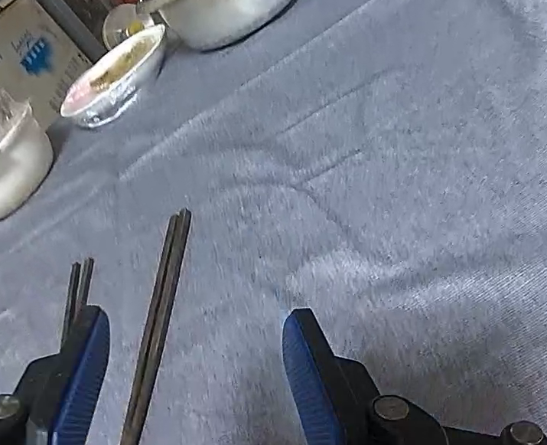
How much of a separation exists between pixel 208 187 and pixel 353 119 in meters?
0.118

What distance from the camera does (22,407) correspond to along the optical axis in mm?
69

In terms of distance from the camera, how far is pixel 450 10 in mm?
336

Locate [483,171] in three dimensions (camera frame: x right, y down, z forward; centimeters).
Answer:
(11.1, -2.5, 22.9)

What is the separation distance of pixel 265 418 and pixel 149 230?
19.4 cm

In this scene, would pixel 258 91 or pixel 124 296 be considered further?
pixel 258 91

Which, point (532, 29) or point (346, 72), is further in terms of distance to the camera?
point (346, 72)

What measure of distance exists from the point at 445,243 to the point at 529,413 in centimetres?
9.3

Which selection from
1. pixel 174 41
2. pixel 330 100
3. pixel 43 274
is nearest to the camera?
pixel 330 100

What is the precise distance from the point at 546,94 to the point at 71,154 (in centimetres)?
53.8

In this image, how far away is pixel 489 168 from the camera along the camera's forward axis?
22.8 cm

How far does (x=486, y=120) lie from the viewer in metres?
0.248

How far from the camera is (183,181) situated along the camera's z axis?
0.375 meters

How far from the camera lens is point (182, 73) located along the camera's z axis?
0.540 meters

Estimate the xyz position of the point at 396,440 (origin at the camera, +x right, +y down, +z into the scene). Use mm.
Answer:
(22, 36, 72)

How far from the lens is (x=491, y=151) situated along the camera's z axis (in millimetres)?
234

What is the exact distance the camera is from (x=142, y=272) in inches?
12.67

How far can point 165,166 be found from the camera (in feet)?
1.328

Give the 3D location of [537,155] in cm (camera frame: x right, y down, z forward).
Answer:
(13.9, -3.2, 21.5)

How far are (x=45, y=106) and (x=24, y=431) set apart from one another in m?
2.094

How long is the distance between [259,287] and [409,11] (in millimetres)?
272

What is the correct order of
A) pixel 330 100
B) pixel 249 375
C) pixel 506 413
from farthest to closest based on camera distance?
pixel 330 100 → pixel 249 375 → pixel 506 413

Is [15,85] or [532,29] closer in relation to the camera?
[532,29]
